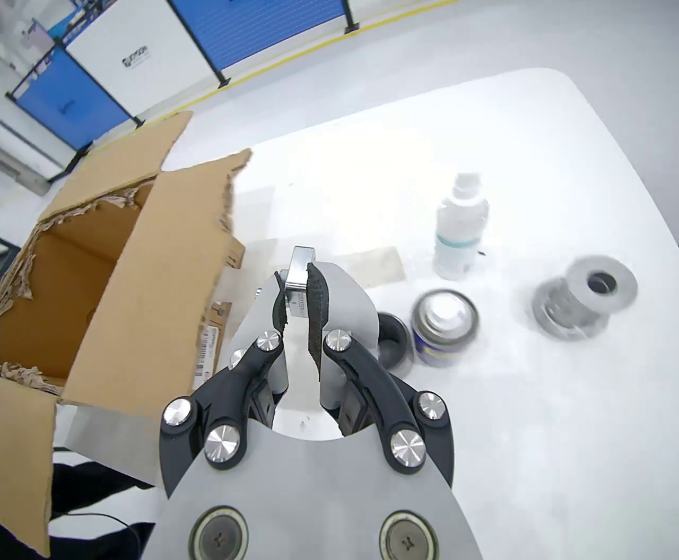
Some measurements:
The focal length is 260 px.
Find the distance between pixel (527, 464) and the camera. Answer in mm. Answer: Close to 189mm.
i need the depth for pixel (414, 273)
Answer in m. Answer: Roughly 0.29m.
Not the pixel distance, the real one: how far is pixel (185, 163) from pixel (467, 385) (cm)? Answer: Just about 251cm.
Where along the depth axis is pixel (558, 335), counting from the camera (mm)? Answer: I'd estimate 218mm.
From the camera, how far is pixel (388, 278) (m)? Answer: Its depth is about 0.30m.
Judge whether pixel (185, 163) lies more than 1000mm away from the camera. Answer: Yes.
